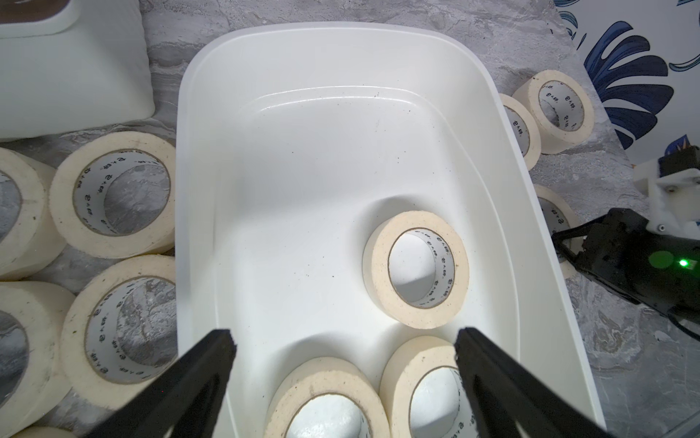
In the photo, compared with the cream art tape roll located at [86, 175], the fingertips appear lower.
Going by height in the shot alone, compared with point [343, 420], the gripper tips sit higher.
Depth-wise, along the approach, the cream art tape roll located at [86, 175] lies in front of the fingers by 16cm.
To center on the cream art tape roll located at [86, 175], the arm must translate left.
